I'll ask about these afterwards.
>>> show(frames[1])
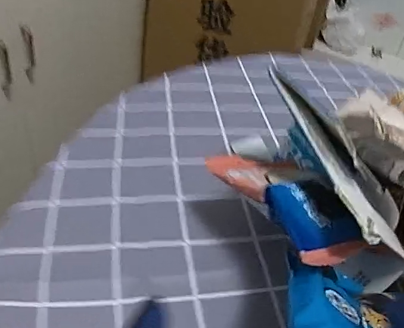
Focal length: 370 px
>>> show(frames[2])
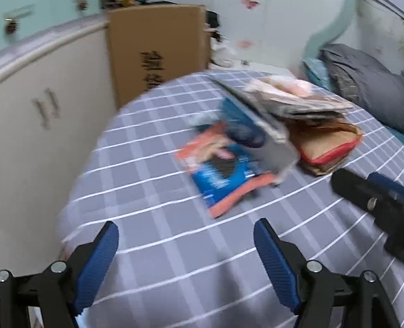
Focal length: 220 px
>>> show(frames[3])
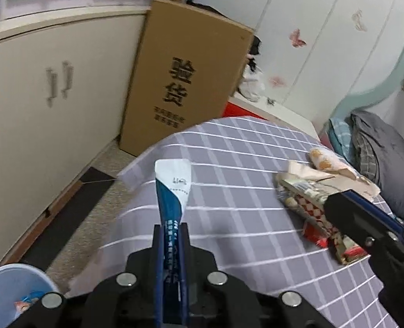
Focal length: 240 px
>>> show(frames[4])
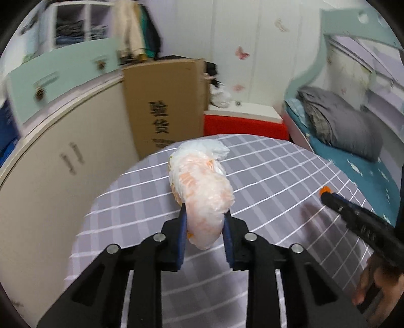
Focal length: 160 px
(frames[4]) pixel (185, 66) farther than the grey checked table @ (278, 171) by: 15.0 in
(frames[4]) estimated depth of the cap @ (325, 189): 6.4 in
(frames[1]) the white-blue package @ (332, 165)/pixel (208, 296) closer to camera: The white-blue package @ (332, 165)
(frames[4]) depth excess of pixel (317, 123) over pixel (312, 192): 24.0 in
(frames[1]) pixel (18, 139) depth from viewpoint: 29.0 in
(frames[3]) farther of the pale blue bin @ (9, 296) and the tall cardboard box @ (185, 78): The tall cardboard box
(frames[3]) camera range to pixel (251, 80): 54.9 in
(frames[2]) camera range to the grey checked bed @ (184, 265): 5.6 in
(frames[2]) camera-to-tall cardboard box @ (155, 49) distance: 34.2 in
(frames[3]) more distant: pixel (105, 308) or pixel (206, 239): Pixel (206, 239)
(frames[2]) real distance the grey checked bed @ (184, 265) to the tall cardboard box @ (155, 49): 38.0 in
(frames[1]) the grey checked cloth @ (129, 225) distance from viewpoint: 7.9 in
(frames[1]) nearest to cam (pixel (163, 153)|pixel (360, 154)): Pixel (360, 154)
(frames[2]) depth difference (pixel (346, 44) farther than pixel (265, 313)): 43.6 in
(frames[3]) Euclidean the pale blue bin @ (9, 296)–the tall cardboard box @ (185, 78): 42.1 in
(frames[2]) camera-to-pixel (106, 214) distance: 6.6 in
